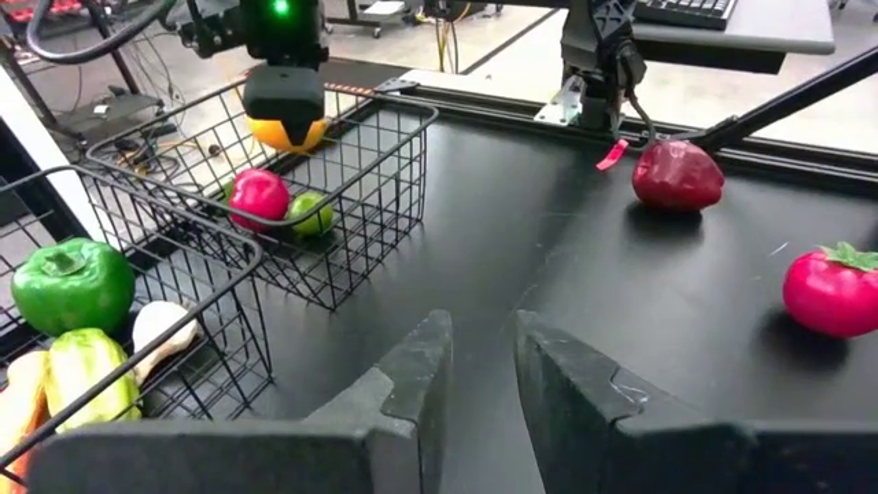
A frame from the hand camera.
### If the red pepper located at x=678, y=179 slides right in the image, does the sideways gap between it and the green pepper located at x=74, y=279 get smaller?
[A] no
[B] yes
A

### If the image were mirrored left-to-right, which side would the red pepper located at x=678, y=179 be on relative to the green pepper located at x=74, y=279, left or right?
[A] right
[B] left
B

